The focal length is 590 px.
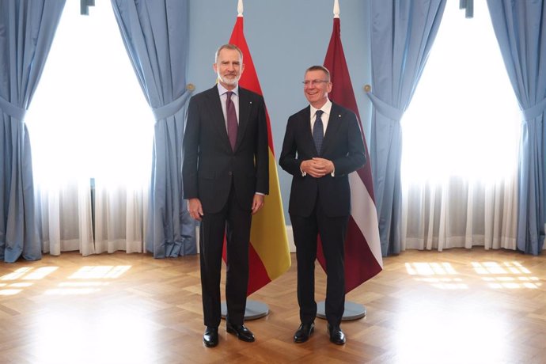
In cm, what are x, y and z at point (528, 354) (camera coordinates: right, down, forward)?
(125, 85, 292)

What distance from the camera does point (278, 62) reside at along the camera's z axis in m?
5.29

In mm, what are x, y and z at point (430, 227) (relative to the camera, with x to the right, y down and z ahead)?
(1447, 417, 5453)

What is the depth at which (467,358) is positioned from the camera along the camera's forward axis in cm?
287

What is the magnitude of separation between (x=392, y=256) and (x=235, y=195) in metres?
2.57

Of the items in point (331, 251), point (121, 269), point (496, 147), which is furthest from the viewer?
point (496, 147)

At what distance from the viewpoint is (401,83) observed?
5.29 meters

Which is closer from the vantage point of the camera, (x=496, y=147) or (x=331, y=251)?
(x=331, y=251)

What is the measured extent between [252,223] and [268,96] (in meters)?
2.10

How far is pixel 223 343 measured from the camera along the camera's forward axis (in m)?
3.07

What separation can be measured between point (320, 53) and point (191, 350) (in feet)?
10.5

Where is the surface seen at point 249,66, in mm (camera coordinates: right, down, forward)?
(-141, -697, 3600)

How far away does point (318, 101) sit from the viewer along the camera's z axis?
10.1 feet

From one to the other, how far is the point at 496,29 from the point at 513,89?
56 cm

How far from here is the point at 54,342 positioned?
3062 millimetres

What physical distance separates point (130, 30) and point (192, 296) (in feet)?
7.91

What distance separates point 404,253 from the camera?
532 cm

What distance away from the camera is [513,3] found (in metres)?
5.34

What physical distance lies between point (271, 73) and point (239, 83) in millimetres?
1770

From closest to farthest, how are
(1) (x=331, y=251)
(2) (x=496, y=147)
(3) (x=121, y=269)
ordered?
(1) (x=331, y=251)
(3) (x=121, y=269)
(2) (x=496, y=147)

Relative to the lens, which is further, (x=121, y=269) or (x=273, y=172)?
(x=121, y=269)

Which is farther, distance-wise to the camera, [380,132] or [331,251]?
[380,132]

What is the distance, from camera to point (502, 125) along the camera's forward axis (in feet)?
18.0
